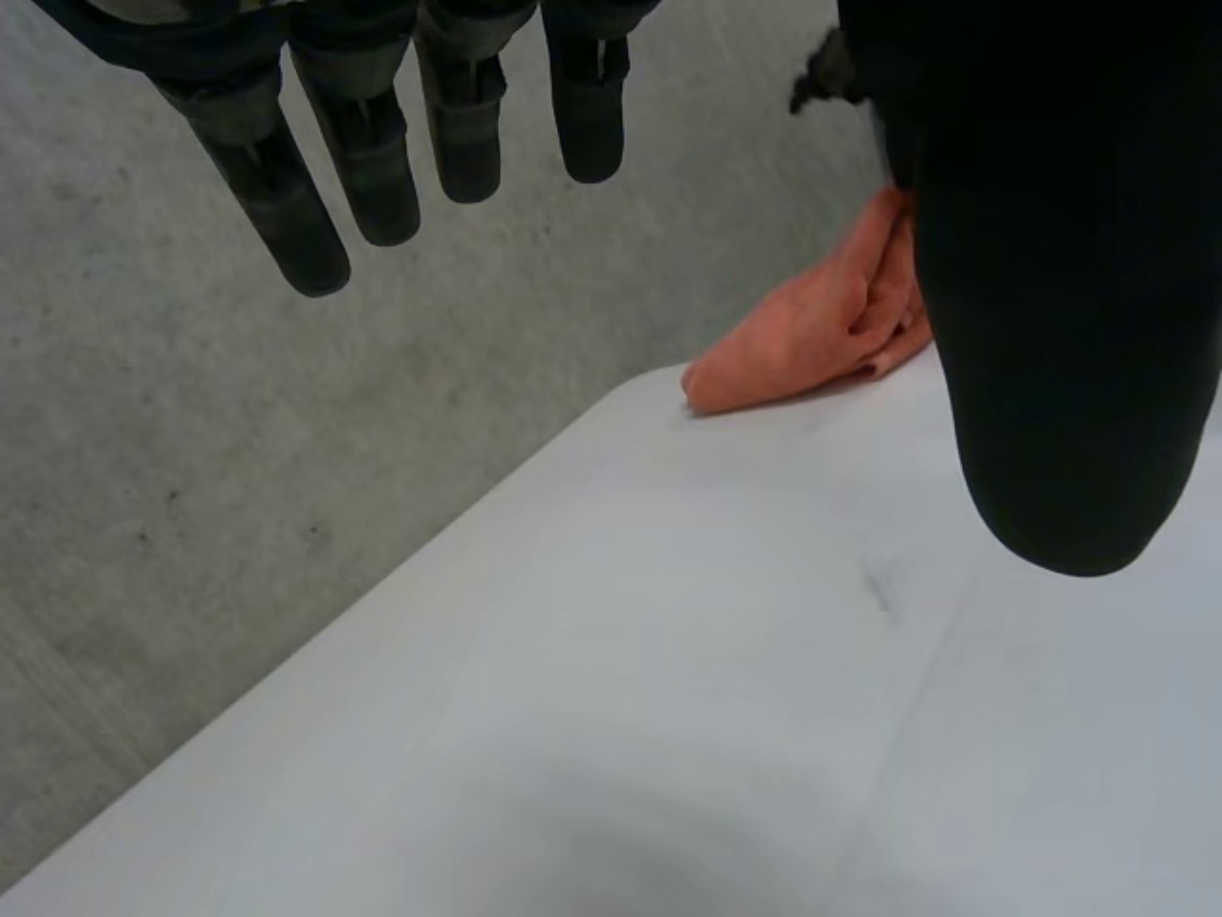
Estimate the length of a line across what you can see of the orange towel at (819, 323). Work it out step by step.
Physical span ≈ 10.3 cm
Endpoints: (784, 285), (868, 377)
Span in pixels = √((868 − 784)² + (377 − 285)²) = 125 px
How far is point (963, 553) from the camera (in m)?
0.339
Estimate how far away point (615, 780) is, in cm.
31.4
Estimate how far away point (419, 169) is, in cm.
77.9
